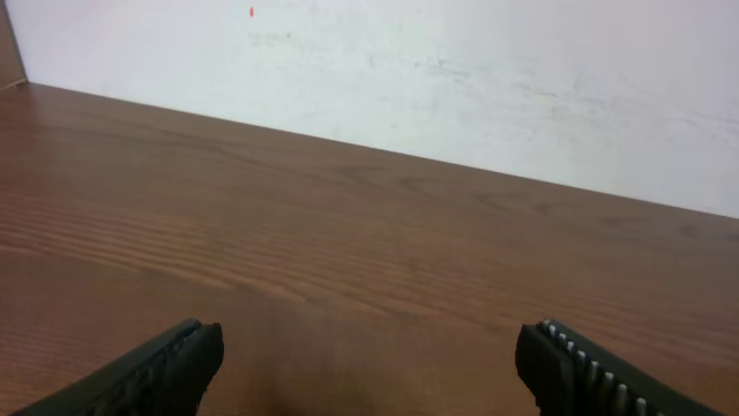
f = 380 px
Which is farther away in this picture, the surface at [698, 371] or the surface at [463, 396]? -> The surface at [698, 371]
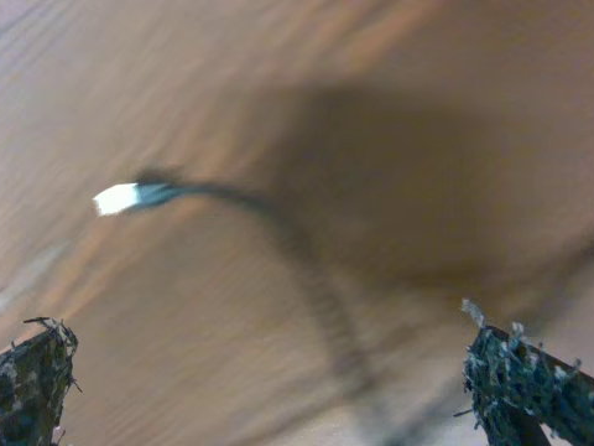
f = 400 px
Which is farther away in this picture, the surface at [37, 238] or the surface at [343, 68]? -> The surface at [37, 238]
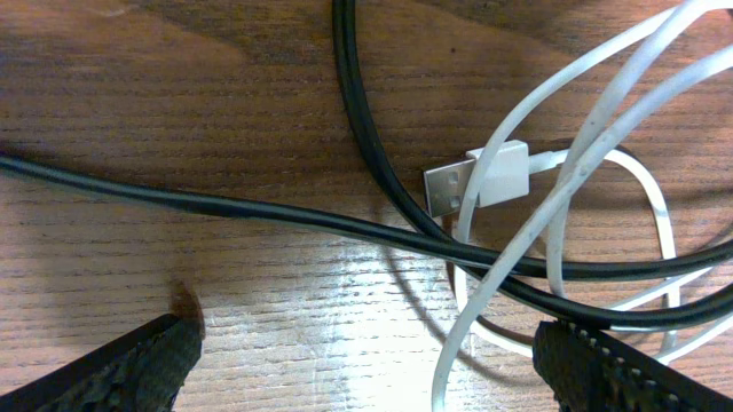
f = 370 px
Which is farther away in this picture, the surface at [592, 94] or the surface at [635, 381]? -> The surface at [592, 94]
